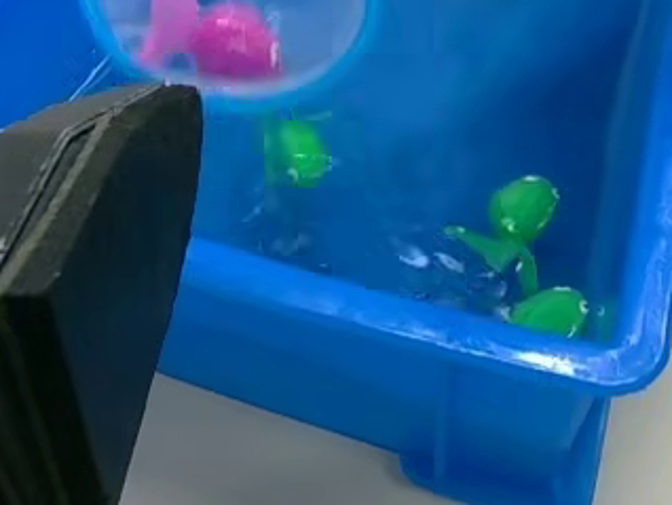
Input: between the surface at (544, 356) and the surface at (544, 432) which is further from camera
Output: surface at (544, 432)
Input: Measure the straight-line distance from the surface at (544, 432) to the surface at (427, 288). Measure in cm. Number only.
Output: 6.3
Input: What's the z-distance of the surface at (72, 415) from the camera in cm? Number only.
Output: 6.7
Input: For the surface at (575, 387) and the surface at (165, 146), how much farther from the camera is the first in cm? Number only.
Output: 6.3
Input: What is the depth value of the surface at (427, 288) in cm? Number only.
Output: 22.9
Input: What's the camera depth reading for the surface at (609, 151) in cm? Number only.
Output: 25.6
